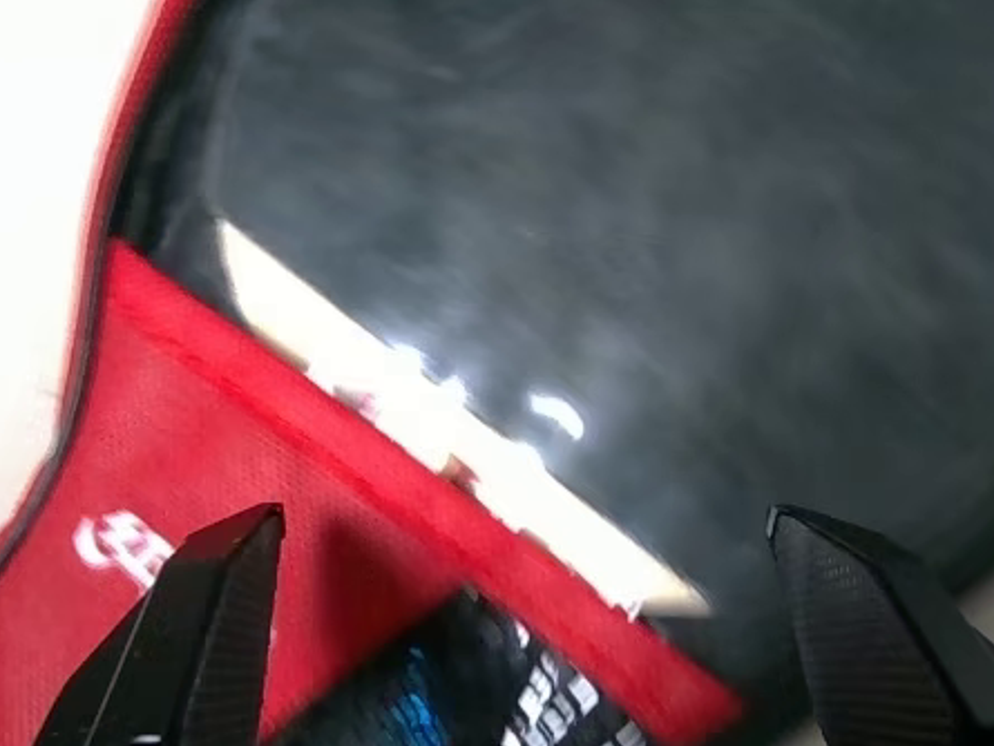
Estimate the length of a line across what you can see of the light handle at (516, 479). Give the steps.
True size ≈ 11.1 cm
Edges: (221, 257), (690, 611)
Apparent size = √((690 - 221)² + (611 - 257)²) = 588 px
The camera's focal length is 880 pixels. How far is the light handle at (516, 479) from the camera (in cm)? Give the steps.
Distance = focal length × true size / apparent size = 880 × 11.1 / 588 = 16.6 cm
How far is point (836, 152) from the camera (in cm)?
14.7
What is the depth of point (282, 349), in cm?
16.7
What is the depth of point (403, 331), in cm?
16.3
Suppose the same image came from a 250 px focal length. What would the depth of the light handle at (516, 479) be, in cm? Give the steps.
Distance = focal length × true size / apparent size = 250 × 11.1 / 588 = 4.7 cm
